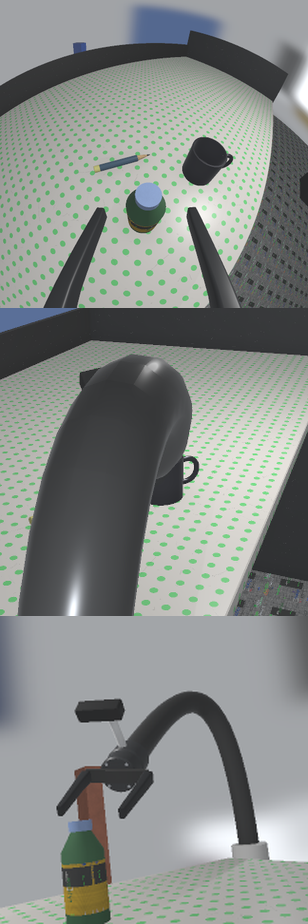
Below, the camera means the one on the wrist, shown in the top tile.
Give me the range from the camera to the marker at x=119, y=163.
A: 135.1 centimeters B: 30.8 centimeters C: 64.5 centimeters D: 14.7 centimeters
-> B
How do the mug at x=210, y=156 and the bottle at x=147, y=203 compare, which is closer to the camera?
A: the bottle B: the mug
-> A
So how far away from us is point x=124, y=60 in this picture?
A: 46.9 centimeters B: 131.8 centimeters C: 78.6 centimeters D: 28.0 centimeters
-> C
